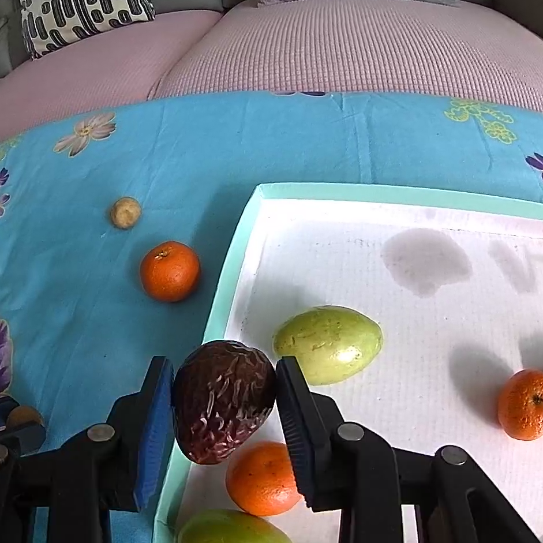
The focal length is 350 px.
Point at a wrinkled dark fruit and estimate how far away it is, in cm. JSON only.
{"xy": [223, 393], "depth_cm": 10.7}
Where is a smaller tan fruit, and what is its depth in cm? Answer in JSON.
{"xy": [127, 210], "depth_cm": 26.5}
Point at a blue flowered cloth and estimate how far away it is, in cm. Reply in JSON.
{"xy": [15, 291], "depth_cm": 27.0}
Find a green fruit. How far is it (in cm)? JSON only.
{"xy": [332, 343], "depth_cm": 14.7}
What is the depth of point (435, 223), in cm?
20.2
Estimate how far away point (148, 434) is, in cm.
8.0
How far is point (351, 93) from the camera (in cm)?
31.4
